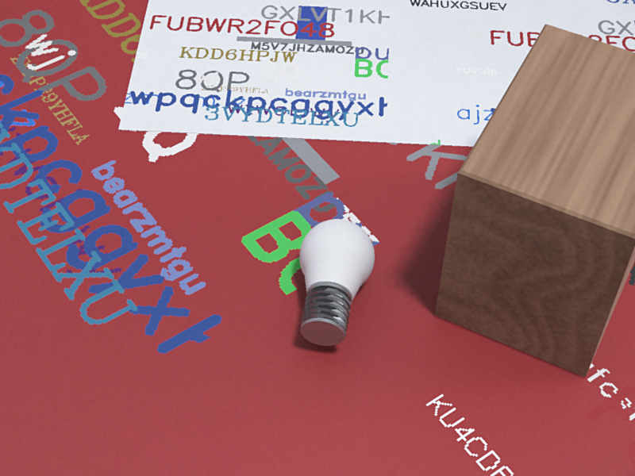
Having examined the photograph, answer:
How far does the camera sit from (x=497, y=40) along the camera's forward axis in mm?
423

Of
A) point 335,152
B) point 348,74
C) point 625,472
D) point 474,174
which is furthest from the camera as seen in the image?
point 348,74

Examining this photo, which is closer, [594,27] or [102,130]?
[102,130]

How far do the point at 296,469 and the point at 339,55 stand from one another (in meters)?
0.171

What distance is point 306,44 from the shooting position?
420 millimetres

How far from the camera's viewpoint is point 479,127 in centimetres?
39.4

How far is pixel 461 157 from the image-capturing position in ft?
1.263

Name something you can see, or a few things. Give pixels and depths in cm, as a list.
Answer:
- bulb [332, 278]: 32.8 cm

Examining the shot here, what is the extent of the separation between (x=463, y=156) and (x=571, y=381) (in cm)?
9.4

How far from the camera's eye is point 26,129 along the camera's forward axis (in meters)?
0.391

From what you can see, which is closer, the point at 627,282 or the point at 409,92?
the point at 627,282

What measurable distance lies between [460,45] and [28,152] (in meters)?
0.165

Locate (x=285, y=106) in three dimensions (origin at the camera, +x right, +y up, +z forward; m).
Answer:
(-0.012, 0.047, 0.399)

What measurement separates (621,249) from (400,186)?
0.352 feet

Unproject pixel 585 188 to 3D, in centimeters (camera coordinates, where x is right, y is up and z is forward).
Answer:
(6.9, 1.3, 28.7)

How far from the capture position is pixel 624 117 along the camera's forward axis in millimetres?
304

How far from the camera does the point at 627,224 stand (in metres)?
0.280

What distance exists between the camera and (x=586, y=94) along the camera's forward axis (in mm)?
309
